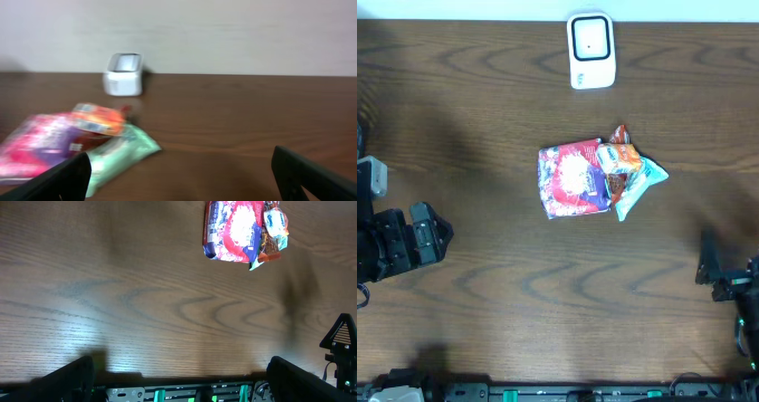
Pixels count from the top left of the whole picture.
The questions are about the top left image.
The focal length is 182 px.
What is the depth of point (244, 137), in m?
0.339
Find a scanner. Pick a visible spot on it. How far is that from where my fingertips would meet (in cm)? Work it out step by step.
Where the fingertips would meet: at (176, 166), depth ≈ 9.5 cm
Scanner: at (124, 73), depth ≈ 46.4 cm
Ahead = object depth − fingertip depth = 46.4 − 9.5 = 36.9 cm
Right of the fingertips ≈ -13.5 cm
Down from the fingertips ≈ -10.1 cm
Total distance = √(ahead² + right² + down²) = √(36.9² + (-13.5)² + (-10.1)²) = 40.6 cm
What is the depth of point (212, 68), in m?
0.592
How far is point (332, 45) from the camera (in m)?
0.517
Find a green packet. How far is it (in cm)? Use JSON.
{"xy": [120, 153], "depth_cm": 27.2}
